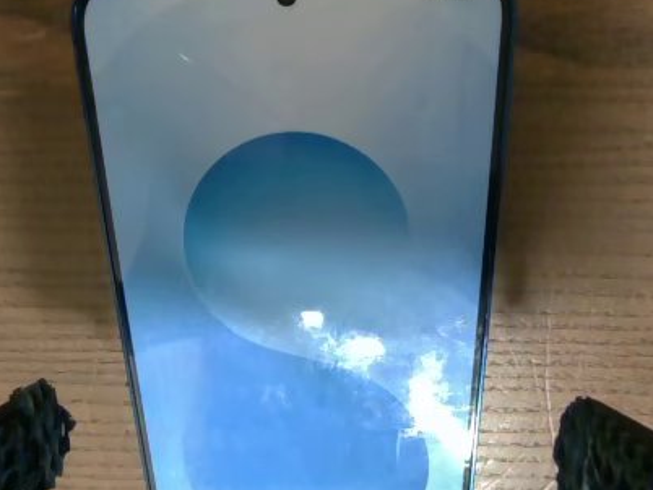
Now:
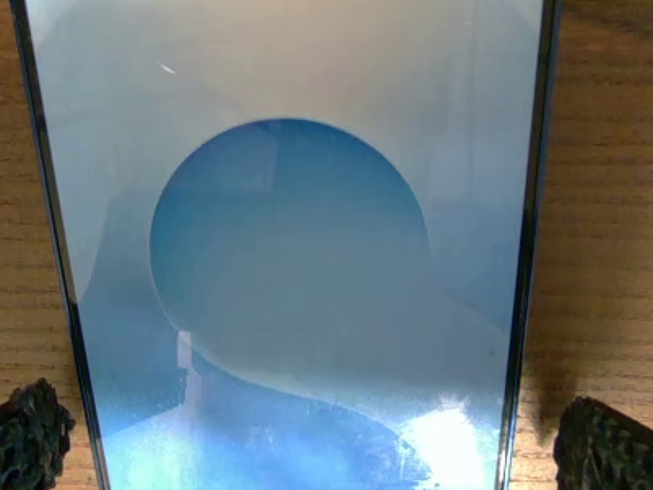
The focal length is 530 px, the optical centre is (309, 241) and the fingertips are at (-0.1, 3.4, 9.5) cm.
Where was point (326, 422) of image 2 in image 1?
[327, 379]
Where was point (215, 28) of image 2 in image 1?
[238, 60]
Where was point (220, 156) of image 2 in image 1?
[241, 161]
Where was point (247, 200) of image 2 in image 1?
[263, 197]
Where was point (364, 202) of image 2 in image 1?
[358, 199]
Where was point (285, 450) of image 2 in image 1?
[291, 402]
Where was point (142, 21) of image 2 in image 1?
[180, 55]
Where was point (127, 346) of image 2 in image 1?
[163, 319]
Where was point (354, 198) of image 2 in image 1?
[350, 197]
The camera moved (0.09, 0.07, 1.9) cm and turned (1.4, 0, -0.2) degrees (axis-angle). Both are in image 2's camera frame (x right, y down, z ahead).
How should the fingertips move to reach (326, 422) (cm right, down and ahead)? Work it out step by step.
Match in image 1: (327, 379)
Lens distortion: small
Without the rotation = (327, 379) rotated by (-1.4, 0, 0.2) degrees = (327, 393)
Shift in y = 393 - 422 = -29 px
Pixels from centre = 393 - 241 = 152 px
Depth = (focal length * move down - pixels from centre * move ahead) / shift = (530 * 0.07 - 152 * 1.9) / (-29) = (37.1 - 288.8) / (-29) = -251.7 / (-29) = 8.7 cm
Right of the camera = (x - centre x) * depth / focal length = (326 - 309) * 8.7 / 530 = 0.3 cm
Down from the camera = (y - centre y) * depth / focal length = (422 - 241) * 8.7 / 530 = 3.0 cm
Offset = (right, down, depth) - fingertips = (0.3, 3.0, 8.7) - (-0.1, 3.4, 9.5) = (0.4, -0.4, -0.8) cm
Would the fingertips close on that exact spot? yes
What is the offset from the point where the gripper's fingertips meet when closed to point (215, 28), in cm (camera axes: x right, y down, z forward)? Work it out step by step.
Match in image 1: (238, 60)
Lens distortion: small
Without the rotation = (238, 60) rotated by (-1.4, 0, 0.2) degrees = (239, 74)
Shift in y = 74 - 28 = 46 px
Pixels from centre = 74 - 241 = -167 px
Depth = (focal length * move down - pixels from centre * move ahead) / shift = (530 * 0.07 - (-167) * 1.9) / 46 = (37.1 - (-317.3)) / 46 = 354.4 / 46 = 7.7 cm
Right of the camera = (x - centre x) * depth / focal length = (215 - 309) * 7.7 / 530 = -1.4 cm
Down from the camera = (y - centre y) * depth / focal length = (28 - 241) * 7.7 / 530 = -3.1 cm
Offset = (right, down, depth) - fingertips = (-1.4, -3.1, 7.7) - (-0.1, 3.4, 9.5) = (-1.3, -6.5, -1.8) cm
Would the fingertips close on that exact spot? no
